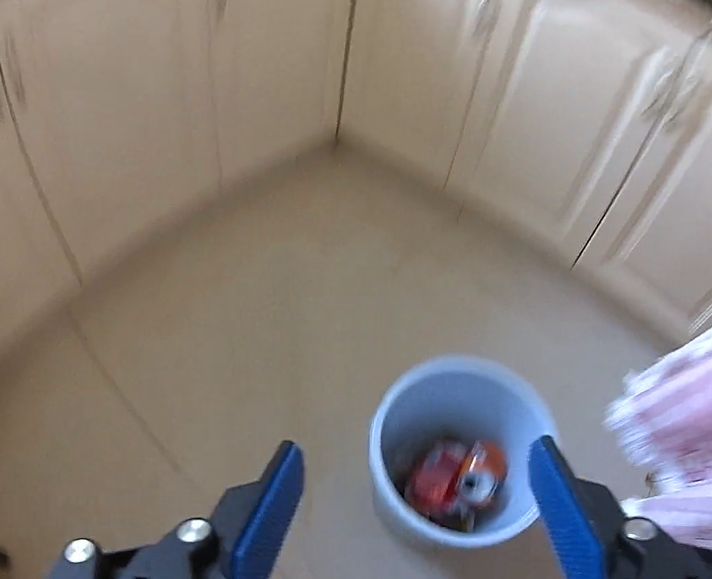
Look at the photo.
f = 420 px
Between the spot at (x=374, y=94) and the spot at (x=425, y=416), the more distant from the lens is the spot at (x=374, y=94).
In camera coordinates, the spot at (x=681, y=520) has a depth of 229 mm.
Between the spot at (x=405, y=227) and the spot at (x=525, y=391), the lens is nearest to the spot at (x=525, y=391).
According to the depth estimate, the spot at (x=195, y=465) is 689 mm from the camera.
